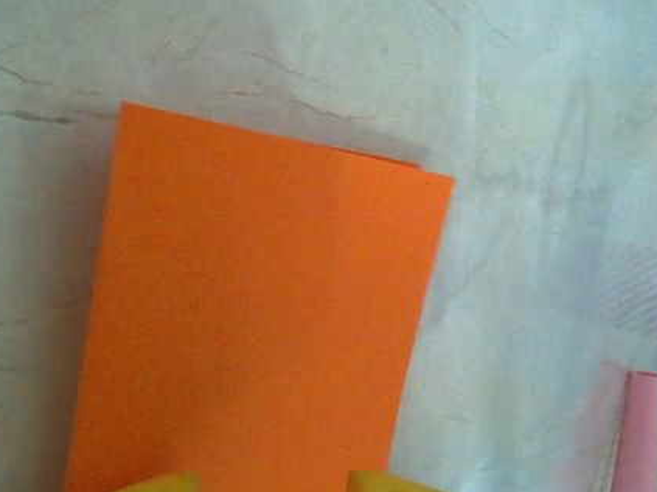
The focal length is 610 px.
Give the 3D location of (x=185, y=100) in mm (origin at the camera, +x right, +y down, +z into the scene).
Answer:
(-22, -23, 94)

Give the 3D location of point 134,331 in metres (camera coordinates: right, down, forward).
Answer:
(-0.026, 0.011, 0.078)

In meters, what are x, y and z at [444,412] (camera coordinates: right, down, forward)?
(0.038, 0.054, 0.201)

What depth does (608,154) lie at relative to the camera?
0.30 m

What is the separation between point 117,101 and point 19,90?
1.4cm

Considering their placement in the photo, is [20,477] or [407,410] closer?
[20,477]

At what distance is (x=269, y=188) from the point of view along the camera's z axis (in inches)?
3.54

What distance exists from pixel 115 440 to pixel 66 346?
0.01 metres

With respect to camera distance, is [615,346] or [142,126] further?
[615,346]

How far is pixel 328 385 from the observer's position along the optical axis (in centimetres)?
10.9

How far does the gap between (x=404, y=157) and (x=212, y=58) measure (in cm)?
6.6

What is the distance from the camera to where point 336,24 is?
0.12m

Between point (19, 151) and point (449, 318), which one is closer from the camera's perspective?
point (19, 151)

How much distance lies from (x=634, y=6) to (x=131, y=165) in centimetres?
28.4

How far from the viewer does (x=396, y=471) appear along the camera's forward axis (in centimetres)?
17.9

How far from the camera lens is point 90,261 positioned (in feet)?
0.28

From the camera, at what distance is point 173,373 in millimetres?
84

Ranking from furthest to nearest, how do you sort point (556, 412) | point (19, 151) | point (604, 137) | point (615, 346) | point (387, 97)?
point (615, 346) → point (556, 412) → point (604, 137) → point (387, 97) → point (19, 151)

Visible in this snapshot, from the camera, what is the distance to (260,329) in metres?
0.09

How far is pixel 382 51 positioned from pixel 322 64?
22 mm

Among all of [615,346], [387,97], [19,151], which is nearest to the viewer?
[19,151]

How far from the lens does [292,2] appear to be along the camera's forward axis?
4.31 inches
